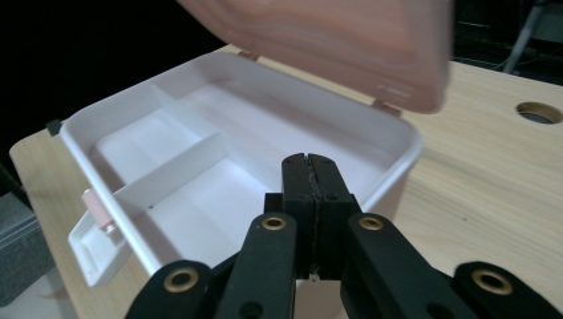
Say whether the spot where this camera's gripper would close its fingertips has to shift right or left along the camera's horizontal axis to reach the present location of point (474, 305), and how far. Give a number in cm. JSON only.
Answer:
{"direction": "right", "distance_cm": 2.6}

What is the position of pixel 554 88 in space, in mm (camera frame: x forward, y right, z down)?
(400, 382, -100)

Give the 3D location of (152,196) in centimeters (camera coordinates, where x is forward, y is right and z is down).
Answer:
(17.7, -7.9, 2.2)

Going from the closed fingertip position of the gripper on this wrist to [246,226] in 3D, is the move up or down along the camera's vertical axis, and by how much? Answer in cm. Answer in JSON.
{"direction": "down", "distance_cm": 3.0}

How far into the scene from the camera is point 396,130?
179 mm

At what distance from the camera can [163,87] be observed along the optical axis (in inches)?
10.10

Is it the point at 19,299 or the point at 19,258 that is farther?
the point at 19,258

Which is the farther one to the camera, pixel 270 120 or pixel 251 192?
pixel 270 120

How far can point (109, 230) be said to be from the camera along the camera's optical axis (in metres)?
0.15

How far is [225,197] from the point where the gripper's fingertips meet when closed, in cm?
8.3

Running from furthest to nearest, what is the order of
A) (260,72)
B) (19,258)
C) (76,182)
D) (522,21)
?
(522,21) → (19,258) → (76,182) → (260,72)

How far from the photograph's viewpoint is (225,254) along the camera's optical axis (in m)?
0.15

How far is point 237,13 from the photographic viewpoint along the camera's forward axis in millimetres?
246

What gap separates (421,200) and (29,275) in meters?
1.22

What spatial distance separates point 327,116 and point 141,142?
14.8 cm

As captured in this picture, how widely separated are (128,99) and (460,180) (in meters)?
0.33

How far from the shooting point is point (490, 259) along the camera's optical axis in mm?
241

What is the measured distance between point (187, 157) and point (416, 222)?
0.713 ft

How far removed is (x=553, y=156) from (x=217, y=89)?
36.6 cm

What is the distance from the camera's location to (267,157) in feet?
0.66

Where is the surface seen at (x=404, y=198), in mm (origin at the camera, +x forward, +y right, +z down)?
(293, 127, 39)

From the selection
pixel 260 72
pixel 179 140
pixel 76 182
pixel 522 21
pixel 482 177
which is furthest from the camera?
pixel 522 21

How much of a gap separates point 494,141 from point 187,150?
0.35 metres

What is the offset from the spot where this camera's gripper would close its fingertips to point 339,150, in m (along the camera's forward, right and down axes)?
(0.088, 0.032, -0.015)

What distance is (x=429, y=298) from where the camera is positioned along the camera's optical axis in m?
0.05

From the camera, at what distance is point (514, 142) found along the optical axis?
0.33 meters

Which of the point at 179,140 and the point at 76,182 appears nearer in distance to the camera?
the point at 179,140
